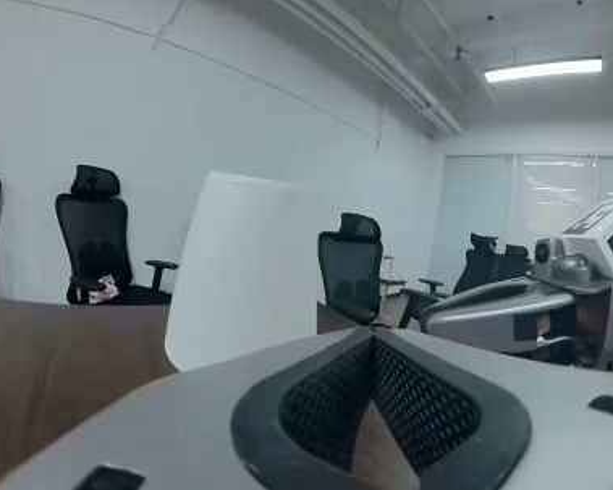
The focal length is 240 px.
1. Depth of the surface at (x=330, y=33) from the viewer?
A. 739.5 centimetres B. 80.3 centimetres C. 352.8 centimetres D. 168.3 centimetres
D
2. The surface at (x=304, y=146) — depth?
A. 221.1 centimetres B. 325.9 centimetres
A
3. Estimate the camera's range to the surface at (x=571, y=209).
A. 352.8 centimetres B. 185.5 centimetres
B
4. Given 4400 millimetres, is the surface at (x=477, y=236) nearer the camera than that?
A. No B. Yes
B
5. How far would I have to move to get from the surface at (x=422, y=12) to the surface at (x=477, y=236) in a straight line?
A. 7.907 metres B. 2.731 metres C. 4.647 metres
B
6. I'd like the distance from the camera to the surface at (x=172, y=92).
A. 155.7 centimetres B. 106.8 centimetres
A
